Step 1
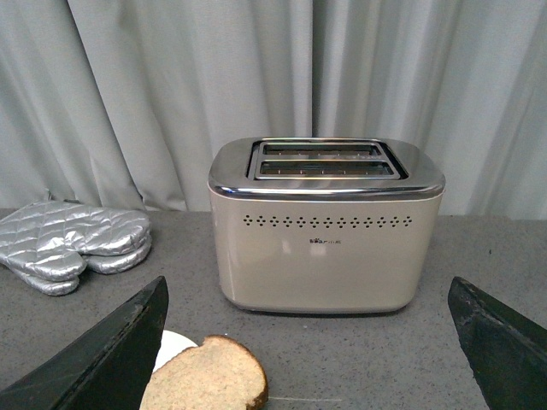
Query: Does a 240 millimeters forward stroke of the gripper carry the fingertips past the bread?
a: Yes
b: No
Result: a: Yes
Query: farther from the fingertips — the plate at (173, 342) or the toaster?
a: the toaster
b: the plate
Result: b: the plate
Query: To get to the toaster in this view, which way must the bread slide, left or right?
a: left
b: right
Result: b: right
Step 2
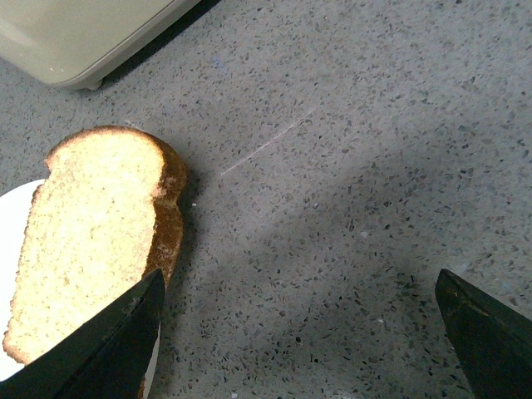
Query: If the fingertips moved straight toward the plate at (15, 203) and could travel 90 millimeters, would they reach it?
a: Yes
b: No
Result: b: No
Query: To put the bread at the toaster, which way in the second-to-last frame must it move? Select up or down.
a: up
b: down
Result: a: up
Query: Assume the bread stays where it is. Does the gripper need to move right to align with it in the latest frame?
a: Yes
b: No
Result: b: No
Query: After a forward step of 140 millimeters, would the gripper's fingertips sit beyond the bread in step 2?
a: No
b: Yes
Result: b: Yes
